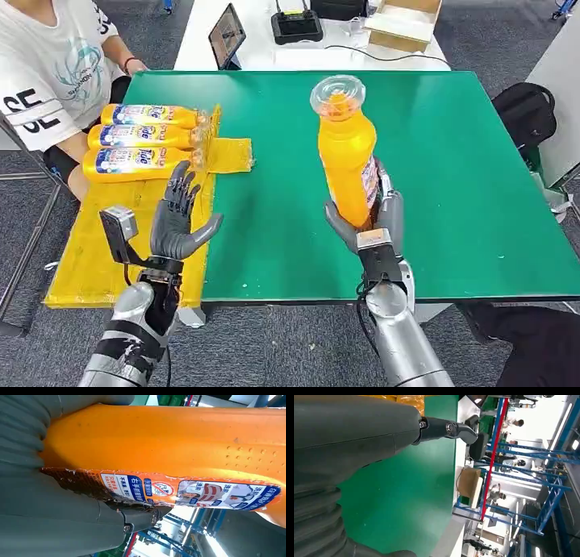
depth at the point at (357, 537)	34.3 centimetres
